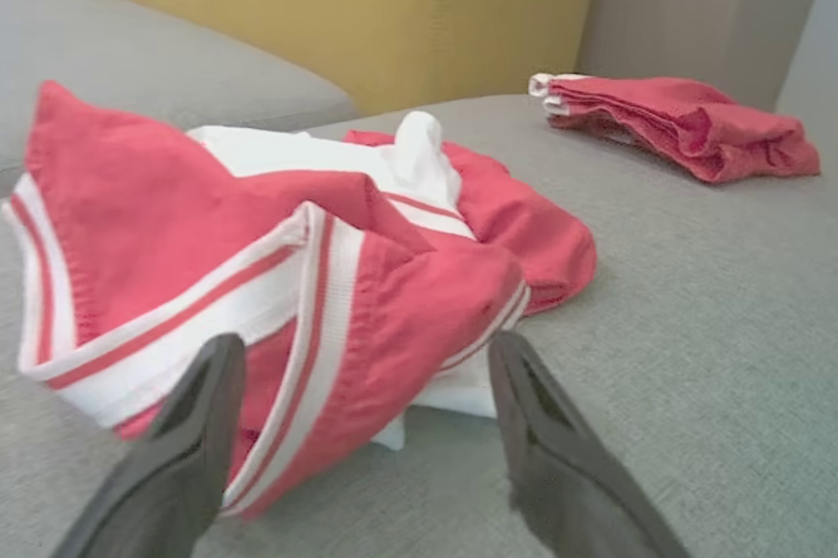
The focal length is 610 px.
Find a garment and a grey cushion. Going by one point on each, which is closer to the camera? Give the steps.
Garment: at (181, 252), depth ≈ 17.1 cm
Grey cushion: at (822, 359), depth ≈ 26.1 cm
Depths: 17.1 < 26.1
Closer to the camera: garment
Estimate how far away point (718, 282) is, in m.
0.299
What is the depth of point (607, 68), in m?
0.858
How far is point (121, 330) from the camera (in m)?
0.159
